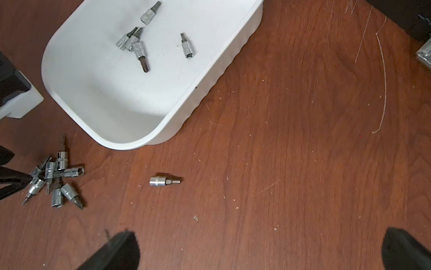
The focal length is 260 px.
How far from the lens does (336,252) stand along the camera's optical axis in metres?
0.260

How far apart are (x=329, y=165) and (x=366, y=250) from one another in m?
0.083

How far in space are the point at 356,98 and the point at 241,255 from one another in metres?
0.200

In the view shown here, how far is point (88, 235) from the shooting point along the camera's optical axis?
331mm

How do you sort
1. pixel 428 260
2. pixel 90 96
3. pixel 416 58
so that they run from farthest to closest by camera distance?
pixel 90 96 → pixel 416 58 → pixel 428 260

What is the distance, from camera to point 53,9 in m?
0.391

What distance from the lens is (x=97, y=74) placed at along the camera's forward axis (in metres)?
0.355

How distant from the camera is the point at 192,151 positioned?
314 millimetres

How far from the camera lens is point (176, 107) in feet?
0.849

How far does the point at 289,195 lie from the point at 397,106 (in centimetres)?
15.2

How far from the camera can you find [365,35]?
0.901ft

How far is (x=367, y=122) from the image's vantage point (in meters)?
0.264

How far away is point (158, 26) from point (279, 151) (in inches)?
8.46

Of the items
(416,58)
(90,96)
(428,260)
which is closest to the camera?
(428,260)

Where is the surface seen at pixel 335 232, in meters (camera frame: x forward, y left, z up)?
(0.262, -0.123, -0.092)

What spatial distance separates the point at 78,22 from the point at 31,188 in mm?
183

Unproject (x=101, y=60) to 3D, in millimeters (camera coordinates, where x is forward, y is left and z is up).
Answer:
(355, 140, 91)

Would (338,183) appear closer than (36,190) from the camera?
Yes

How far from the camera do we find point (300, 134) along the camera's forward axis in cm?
28.3

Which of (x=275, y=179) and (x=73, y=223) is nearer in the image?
(x=275, y=179)

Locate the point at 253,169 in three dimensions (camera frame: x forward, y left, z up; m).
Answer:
(0.293, -0.044, -0.034)

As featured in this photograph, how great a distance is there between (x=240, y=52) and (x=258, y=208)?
17.0 cm
